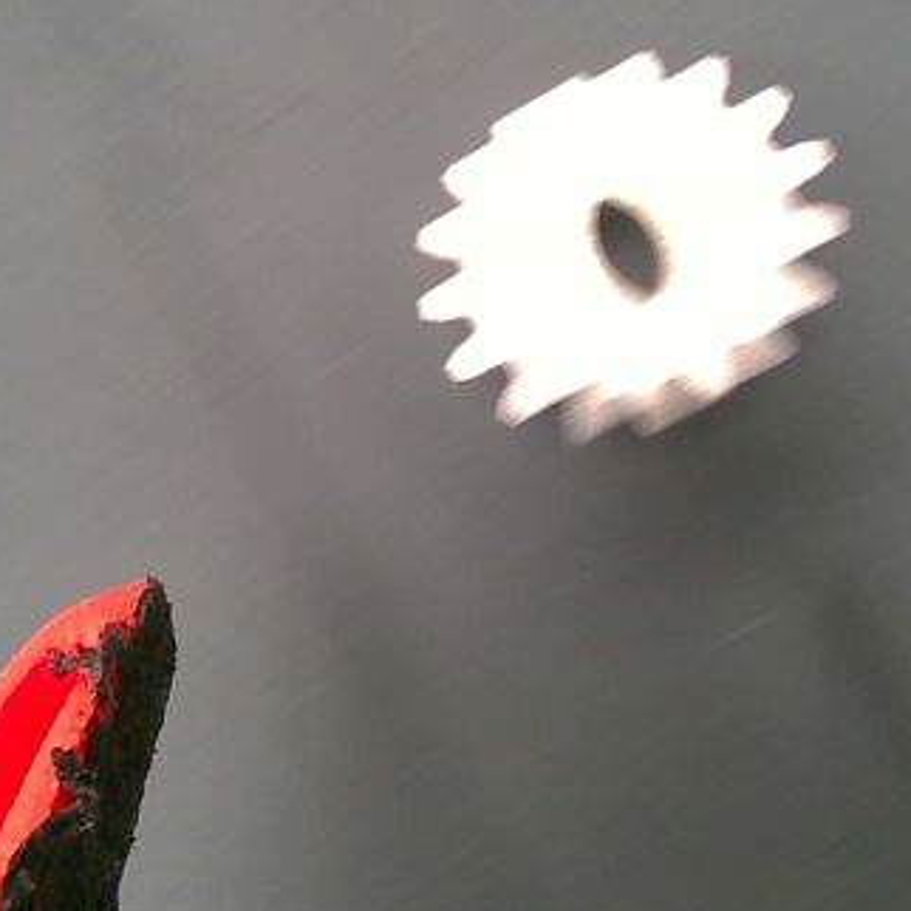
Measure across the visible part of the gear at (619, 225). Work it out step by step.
Actual size: about 4.0 cm
Endpoints: (544, 94), (717, 396)
Apparent size = sqrt((717 - 544)^2 + (396 - 94)^2) = 348 px
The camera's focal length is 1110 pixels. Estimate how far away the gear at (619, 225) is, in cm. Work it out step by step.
Distance from the camera = focal length * actual size / apparent size = 1110 * 4.0 / 348 = 12.8 cm
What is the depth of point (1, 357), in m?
0.158
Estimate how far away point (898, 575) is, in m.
0.144
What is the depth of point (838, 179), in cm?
14.8
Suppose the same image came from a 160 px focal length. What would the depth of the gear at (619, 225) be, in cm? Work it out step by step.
Distance from the camera = focal length * actual size / apparent size = 160 * 4.0 / 348 = 1.8 cm
